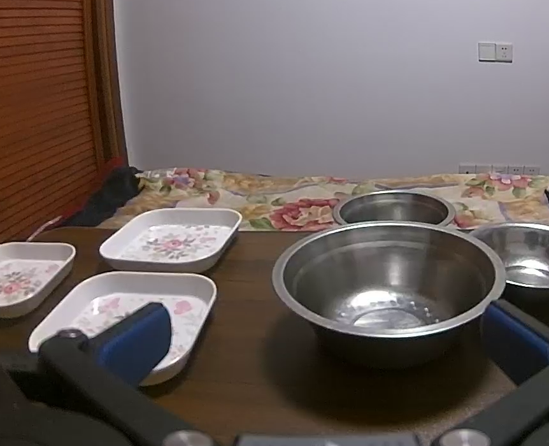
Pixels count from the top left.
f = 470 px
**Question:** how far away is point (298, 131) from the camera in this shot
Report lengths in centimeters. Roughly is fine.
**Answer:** 239

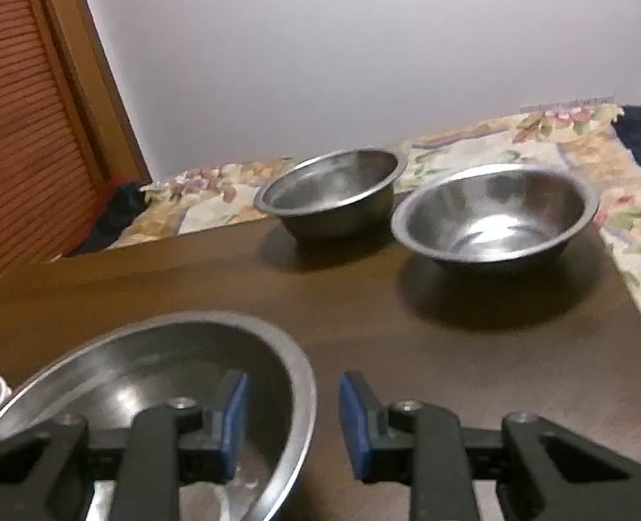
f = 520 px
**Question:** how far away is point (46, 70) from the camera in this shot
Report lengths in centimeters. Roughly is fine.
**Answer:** 132

